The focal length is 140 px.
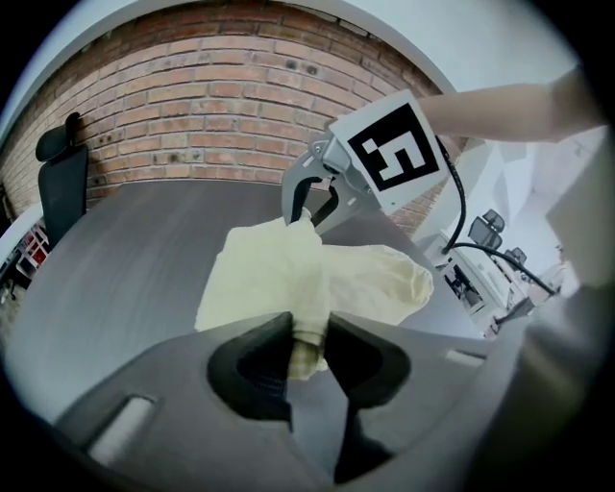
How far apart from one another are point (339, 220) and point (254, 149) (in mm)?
474

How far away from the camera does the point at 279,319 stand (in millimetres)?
85

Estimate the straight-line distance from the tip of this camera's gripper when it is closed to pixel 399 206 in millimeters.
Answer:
115

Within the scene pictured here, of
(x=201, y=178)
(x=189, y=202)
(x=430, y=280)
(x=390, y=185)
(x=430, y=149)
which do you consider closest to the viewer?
(x=430, y=149)

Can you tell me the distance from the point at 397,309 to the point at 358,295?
0.081 meters

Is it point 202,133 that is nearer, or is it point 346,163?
point 346,163

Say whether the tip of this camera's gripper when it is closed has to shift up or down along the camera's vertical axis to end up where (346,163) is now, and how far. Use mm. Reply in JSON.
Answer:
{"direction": "up", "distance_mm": 122}

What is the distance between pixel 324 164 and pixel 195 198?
1.382 ft

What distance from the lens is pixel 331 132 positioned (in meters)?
0.110

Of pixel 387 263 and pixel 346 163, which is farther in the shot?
pixel 387 263

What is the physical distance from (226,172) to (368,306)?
61.5cm

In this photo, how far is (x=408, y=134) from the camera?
7.5 cm

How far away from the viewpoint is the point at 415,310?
231 millimetres

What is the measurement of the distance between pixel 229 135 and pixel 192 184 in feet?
0.709

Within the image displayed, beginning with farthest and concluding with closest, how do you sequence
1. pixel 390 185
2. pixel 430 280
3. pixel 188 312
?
pixel 430 280, pixel 188 312, pixel 390 185

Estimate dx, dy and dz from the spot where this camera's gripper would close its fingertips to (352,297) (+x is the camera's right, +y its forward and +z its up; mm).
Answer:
(68, 123, -41)

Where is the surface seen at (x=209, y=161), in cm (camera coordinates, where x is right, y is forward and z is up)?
(-36.0, 43.9, 29.9)

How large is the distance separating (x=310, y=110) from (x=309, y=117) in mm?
25

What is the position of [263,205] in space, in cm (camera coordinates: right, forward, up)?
(-12.9, 41.6, 11.1)

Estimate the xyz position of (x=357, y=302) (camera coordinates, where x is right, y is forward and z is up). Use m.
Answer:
(0.085, 0.226, -0.101)

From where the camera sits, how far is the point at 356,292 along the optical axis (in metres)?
0.242

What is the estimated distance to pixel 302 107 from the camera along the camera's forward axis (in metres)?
0.396

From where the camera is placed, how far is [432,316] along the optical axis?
229 millimetres

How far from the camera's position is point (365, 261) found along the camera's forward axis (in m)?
0.312

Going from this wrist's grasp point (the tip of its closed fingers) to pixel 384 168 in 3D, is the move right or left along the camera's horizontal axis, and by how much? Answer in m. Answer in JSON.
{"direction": "right", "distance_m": 0.055}

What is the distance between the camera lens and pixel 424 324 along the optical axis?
0.695 feet
